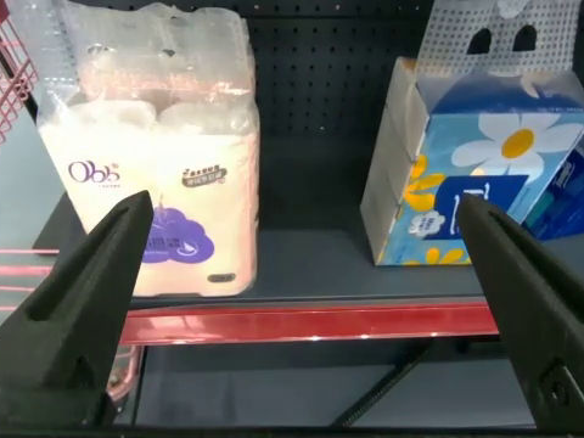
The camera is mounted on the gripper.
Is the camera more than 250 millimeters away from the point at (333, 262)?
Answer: Yes
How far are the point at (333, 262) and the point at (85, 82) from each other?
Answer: 283 millimeters
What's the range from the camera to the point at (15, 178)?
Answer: 1177 millimeters
